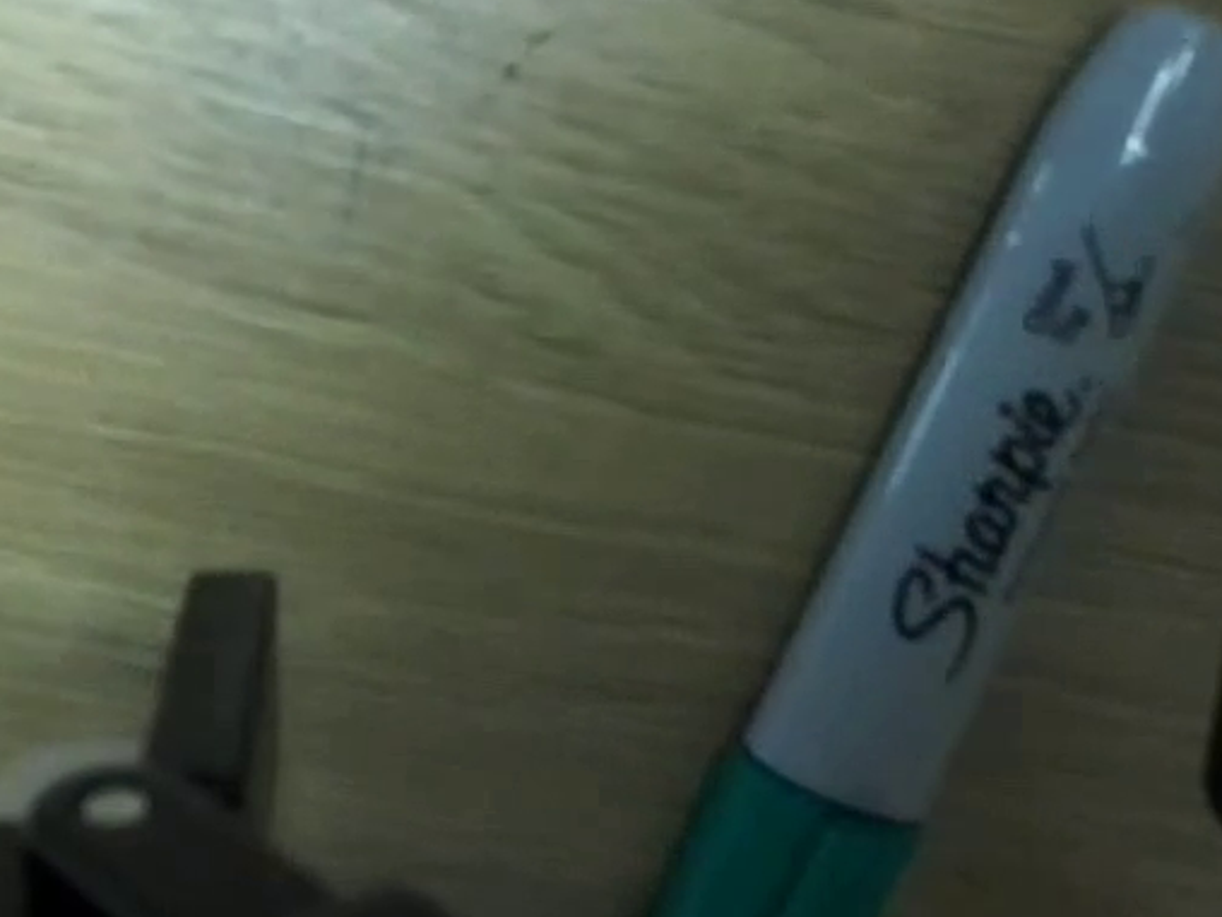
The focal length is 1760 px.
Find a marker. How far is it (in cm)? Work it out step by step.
Pixel: (790, 862)
Edges: (860, 498), (1023, 580)
Size in pixels = sqrt((1023 - 860)**2 + (580 - 498)**2) = 182 px
Actual size ~ 2.0 cm
Depth = focal length * actual size / size in pixels = 1760 * 2.0 / 182 = 19.3 cm
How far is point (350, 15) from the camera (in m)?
0.186
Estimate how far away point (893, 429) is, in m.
0.199
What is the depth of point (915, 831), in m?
0.200
